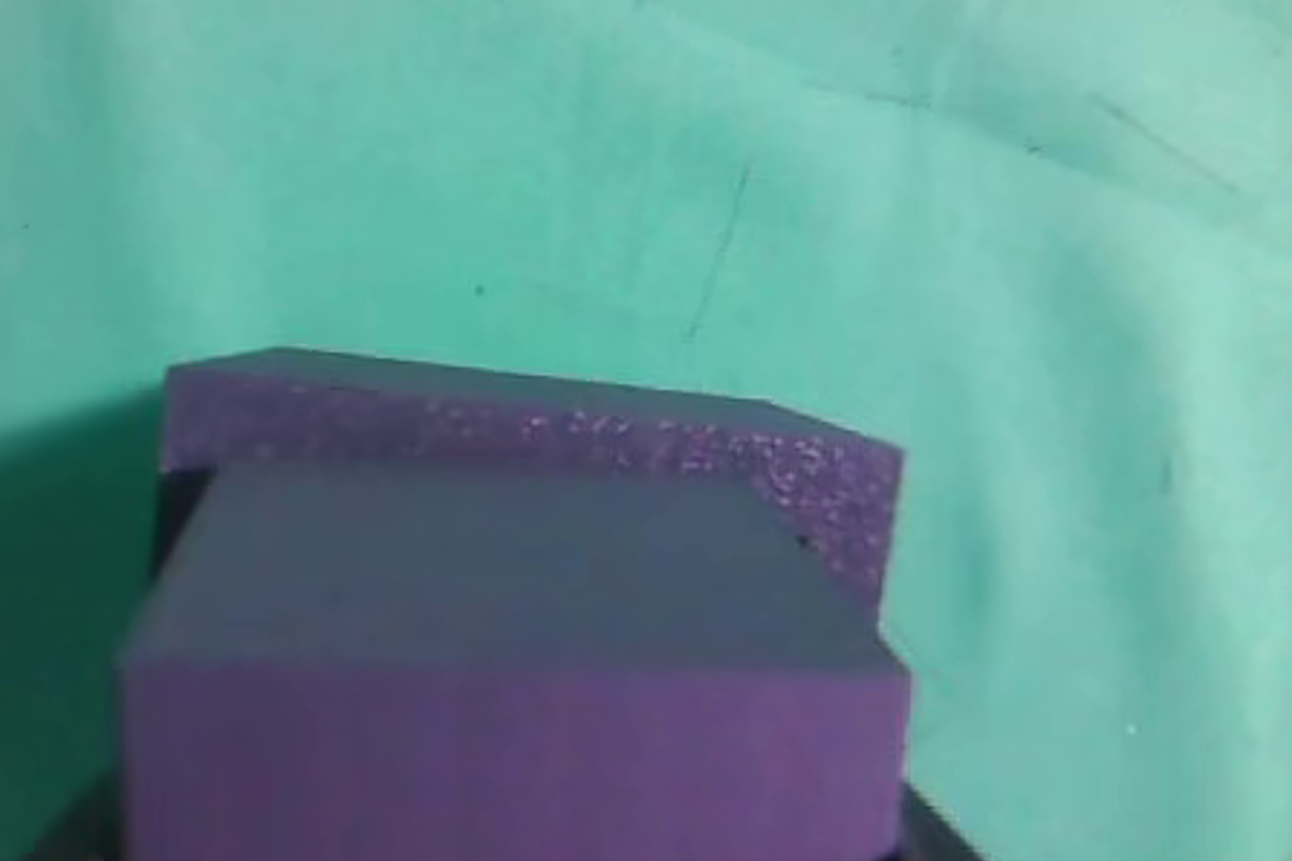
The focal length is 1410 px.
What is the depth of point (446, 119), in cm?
23.0
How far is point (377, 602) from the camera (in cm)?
10.3
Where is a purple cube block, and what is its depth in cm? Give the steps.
Position in the image: (492, 743)
Endpoints: (127, 820), (896, 808)
Size in pixels = √((896 - 127)² + (820 - 808)²) = 769 px
Actual size ≈ 5.3 cm
Depth = focal length × actual size / size in pixels = 1410 × 5.3 / 769 = 9.7 cm
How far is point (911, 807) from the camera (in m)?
0.114
